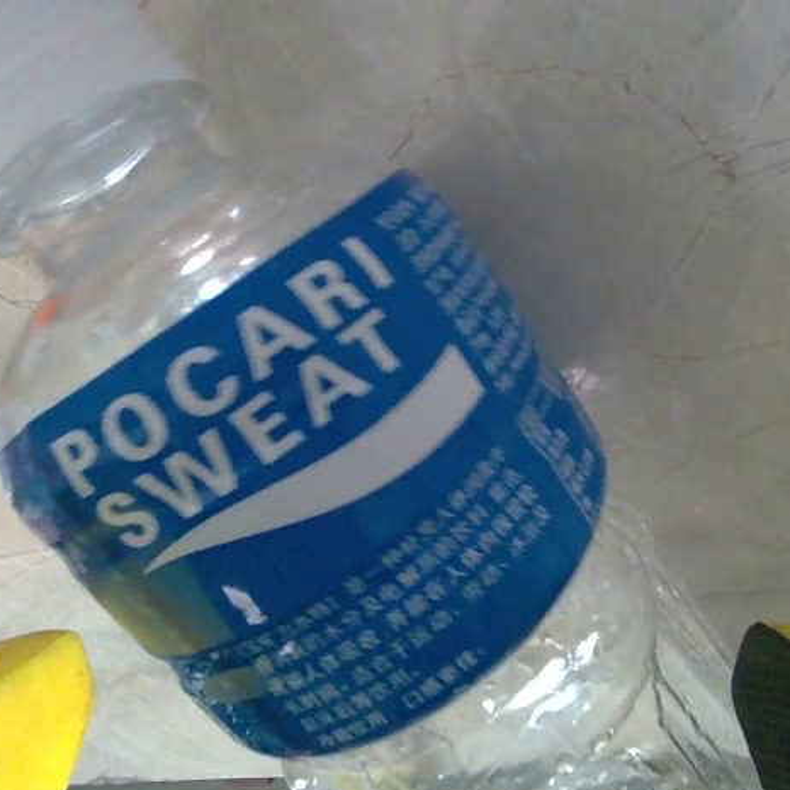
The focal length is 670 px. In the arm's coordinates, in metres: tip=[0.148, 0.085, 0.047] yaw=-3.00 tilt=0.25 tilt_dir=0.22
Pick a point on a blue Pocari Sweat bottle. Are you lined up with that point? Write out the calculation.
Blue Pocari Sweat bottle: pixel (325, 493)
Where the gripper would land: (464, 496)
Error right in the picture ≈ -0.006 m
Error up in the picture ≈ 0.035 m
Picture right, in the arm's axes = (cos(yaw), sin(yaw)) = (cos(-3.00), sin(-3.00)) = (-0.990, -0.141)
Picture up, in the arm's axes = (-sin(yaw), cos(yaw)) = (0.141, -0.990)
Move = error right × picture right + error up × picture up = -0.006 × (-0.990, -0.141) + 0.035 × (0.141, -0.990) = (0.011, -0.034) m
Goal = tip + move = (0.148, 0.085) + (0.011, -0.034) = (0.159, 0.051) m
Length of the move = √(0.011² + (-0.034)²) = 0.036 m
Lined up (within 0.02 m)? 0.036 ≥ 0.02, so no
